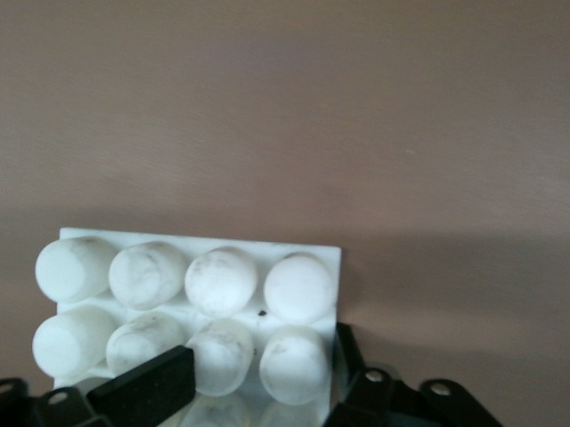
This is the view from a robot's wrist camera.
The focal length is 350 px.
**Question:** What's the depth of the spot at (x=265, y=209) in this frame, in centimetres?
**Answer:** 15.4 cm.

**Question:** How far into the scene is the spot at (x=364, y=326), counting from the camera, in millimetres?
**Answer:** 151 mm.

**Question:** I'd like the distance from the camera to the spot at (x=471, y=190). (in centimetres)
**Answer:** 14.6 cm.

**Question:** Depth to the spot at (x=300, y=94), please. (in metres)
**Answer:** 0.152 m.

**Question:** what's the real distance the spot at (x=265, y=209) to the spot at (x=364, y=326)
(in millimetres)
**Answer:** 68 mm.

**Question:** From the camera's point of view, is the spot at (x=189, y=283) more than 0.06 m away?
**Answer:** Yes.

